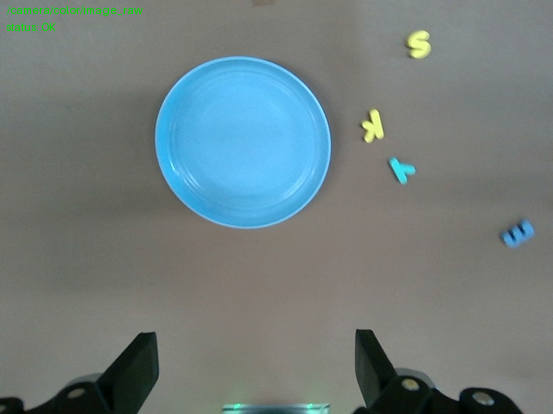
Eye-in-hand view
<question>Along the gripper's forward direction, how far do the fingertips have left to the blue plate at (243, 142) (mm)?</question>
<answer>Around 241 millimeters forward.</answer>
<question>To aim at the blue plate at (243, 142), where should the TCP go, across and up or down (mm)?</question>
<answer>32 millimeters left and 123 millimeters up, then it's aligned.</answer>
